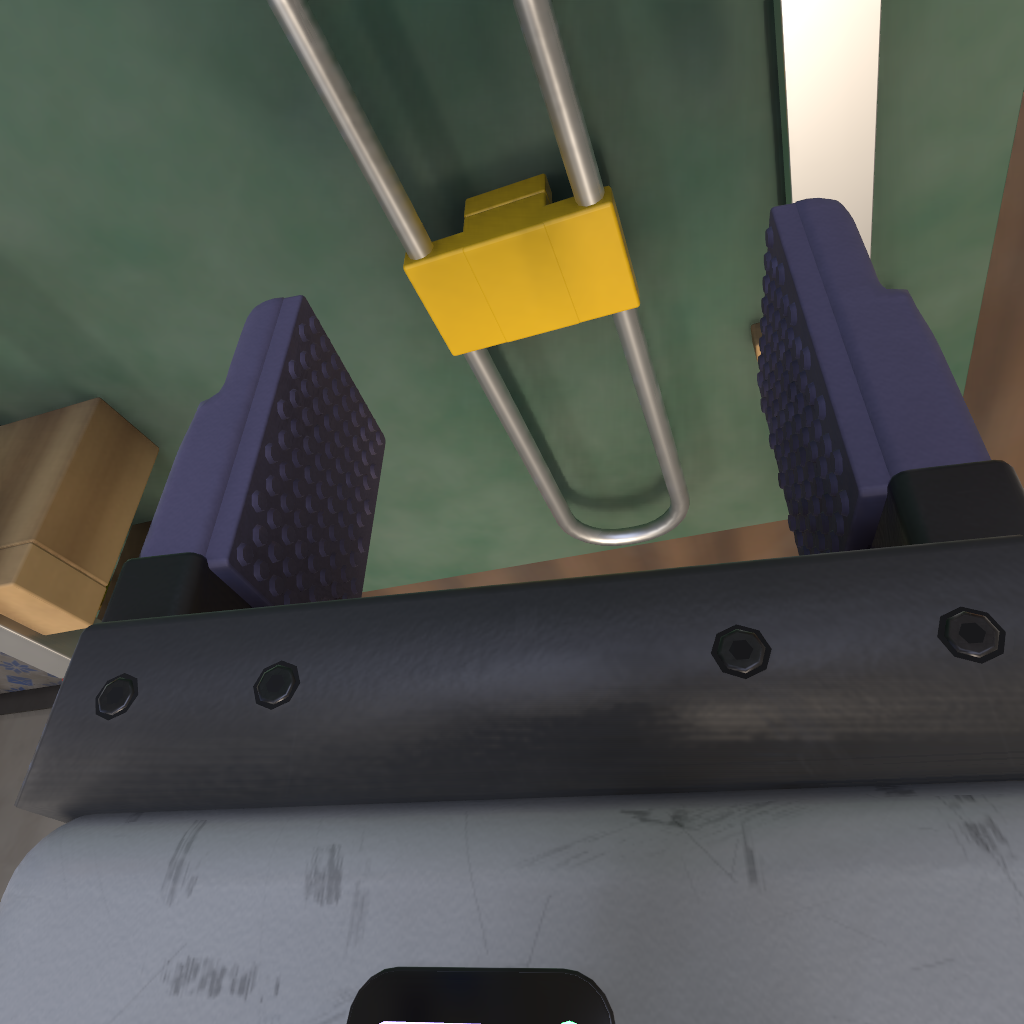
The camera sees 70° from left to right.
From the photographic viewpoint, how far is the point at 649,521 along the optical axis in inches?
12.27

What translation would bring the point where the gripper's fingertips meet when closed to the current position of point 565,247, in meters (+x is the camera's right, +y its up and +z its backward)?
(0.007, 0.034, -0.049)

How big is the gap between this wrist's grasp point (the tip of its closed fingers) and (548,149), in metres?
0.079

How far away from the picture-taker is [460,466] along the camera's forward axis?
28.3 cm

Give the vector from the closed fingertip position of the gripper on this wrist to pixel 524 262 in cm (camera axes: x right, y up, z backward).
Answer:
(-0.3, 3.2, -5.3)

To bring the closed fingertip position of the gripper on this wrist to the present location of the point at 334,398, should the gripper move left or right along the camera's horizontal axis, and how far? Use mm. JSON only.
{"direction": "left", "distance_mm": 37}

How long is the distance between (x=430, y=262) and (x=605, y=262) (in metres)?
0.043

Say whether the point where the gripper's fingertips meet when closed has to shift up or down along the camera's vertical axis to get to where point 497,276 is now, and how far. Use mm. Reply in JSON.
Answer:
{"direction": "up", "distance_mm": 30}

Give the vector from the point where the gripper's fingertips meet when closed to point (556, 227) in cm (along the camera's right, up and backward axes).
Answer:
(0.5, 3.8, -4.5)

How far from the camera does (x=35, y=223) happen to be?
19.9cm

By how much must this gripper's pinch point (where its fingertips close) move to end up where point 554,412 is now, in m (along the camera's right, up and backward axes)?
(0.009, 0.005, -0.129)

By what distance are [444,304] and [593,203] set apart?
46 mm

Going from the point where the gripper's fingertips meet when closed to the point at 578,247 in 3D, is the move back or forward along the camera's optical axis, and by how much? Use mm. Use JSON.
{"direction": "forward", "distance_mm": 49}

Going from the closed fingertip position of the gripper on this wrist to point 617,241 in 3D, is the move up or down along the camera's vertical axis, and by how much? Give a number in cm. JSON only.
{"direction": "up", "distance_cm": 3.5}

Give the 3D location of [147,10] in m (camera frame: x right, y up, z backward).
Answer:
(-0.078, 0.107, -0.156)

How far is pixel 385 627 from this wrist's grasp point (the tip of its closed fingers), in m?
0.072

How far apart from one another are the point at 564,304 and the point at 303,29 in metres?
0.083

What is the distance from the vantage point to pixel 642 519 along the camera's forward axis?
310 mm

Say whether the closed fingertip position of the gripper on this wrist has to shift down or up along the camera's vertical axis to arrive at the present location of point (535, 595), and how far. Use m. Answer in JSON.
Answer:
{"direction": "down", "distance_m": 0.038}

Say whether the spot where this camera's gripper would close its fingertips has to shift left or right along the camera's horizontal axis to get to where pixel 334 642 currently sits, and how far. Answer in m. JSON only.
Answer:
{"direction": "left", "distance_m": 0.023}
